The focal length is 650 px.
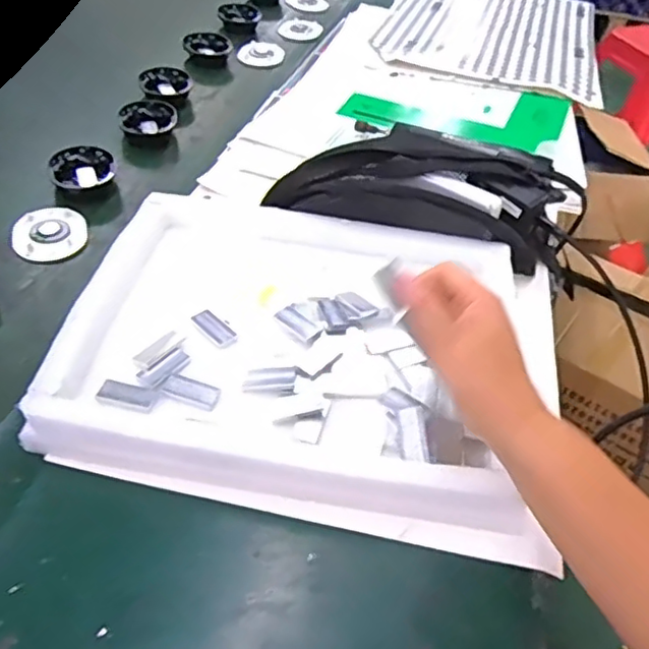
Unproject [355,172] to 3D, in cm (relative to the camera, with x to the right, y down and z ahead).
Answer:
(3.1, -15.1, 64.3)

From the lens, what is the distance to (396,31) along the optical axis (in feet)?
3.58

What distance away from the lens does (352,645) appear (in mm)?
389

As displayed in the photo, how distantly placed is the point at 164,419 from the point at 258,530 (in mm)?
103

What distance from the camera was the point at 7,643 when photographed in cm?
37.6

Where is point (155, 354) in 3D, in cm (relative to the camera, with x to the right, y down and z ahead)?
(-13.6, 2.4, 51.7)

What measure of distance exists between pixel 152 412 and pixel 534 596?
29.1 centimetres

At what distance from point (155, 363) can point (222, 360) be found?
0.05 meters

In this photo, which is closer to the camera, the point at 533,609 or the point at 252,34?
the point at 533,609

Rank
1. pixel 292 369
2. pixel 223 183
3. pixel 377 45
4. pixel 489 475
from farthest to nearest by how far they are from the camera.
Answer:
pixel 377 45 → pixel 223 183 → pixel 292 369 → pixel 489 475

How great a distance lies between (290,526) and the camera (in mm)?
442

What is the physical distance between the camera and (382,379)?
0.52 metres

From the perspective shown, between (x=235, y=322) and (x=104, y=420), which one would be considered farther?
(x=235, y=322)

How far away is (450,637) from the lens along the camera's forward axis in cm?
39.4

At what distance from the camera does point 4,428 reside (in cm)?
48.2

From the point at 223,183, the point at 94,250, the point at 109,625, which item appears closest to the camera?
the point at 109,625

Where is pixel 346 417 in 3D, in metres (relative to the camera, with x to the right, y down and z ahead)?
(0.016, 0.070, 0.484)

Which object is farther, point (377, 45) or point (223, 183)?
point (377, 45)

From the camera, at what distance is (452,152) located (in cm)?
67.5

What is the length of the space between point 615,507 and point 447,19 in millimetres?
1029

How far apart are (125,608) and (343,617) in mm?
134

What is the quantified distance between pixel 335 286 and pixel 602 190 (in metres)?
1.26

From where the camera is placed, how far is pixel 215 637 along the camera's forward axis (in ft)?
1.27
